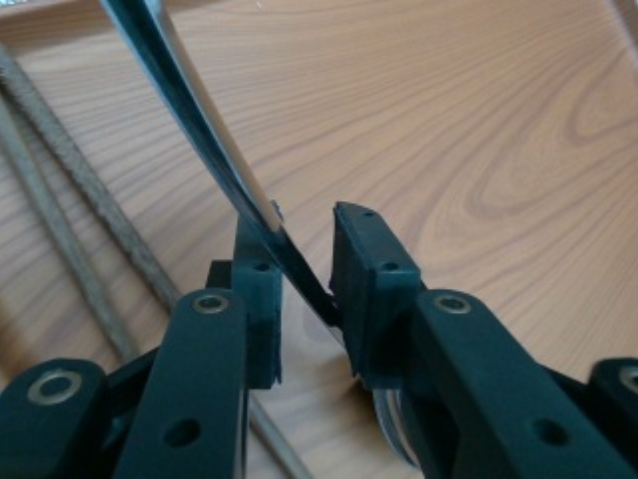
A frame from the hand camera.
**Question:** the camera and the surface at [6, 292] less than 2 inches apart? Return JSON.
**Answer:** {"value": false}

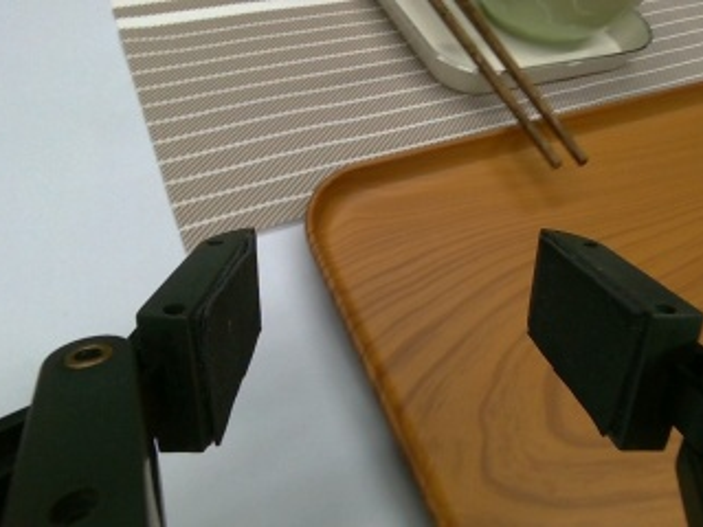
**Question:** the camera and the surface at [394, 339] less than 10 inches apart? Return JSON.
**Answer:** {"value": true}

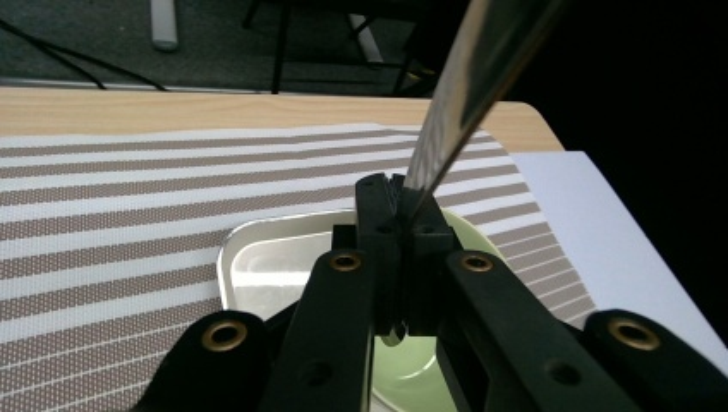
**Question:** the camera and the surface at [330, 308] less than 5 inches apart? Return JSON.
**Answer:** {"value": true}

